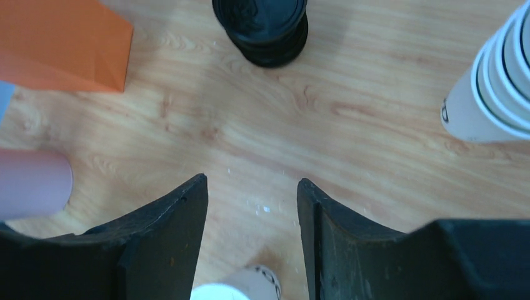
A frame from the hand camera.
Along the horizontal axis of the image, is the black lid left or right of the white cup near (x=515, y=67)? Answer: Left.
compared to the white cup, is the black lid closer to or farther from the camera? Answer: Farther.
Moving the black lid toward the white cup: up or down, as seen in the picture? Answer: Down.
